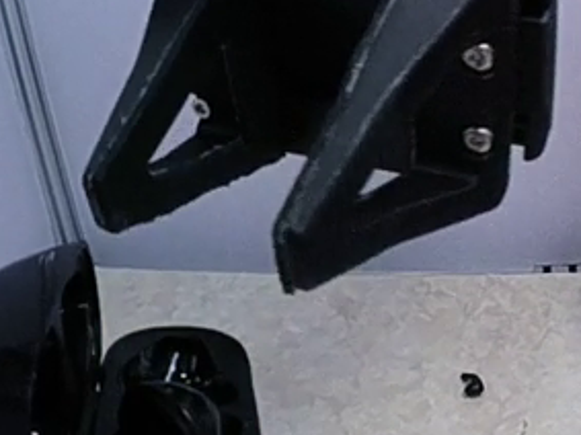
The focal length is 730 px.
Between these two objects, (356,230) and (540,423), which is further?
(540,423)

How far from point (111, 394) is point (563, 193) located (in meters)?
0.788

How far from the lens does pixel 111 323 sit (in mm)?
798

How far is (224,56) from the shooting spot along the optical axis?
6.39 inches

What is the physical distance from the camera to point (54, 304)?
8.1cm

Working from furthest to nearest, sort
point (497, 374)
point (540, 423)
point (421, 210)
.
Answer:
point (497, 374) → point (540, 423) → point (421, 210)

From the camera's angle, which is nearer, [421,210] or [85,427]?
[85,427]

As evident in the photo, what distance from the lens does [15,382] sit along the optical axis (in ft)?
0.226

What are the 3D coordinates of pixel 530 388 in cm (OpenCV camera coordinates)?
(20.4, 14.5, 58.2)

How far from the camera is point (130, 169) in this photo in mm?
141

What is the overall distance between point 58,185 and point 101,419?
961 millimetres

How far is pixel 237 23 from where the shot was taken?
0.163 metres

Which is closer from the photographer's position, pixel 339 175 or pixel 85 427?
pixel 85 427

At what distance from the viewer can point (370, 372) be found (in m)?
0.646

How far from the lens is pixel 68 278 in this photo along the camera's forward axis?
0.088 meters

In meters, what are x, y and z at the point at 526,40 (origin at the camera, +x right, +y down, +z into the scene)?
(0.056, -0.040, 0.161)

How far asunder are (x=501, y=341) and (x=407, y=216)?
1.750 ft

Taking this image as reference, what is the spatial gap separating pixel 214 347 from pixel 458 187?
3.61 inches

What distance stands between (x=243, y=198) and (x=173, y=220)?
0.112 m

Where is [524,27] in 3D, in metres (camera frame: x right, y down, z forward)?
(0.055, -0.042, 0.159)

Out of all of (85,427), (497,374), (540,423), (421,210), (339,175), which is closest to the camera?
(85,427)

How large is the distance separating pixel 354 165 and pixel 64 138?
89.9 centimetres

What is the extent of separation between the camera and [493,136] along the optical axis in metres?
0.171
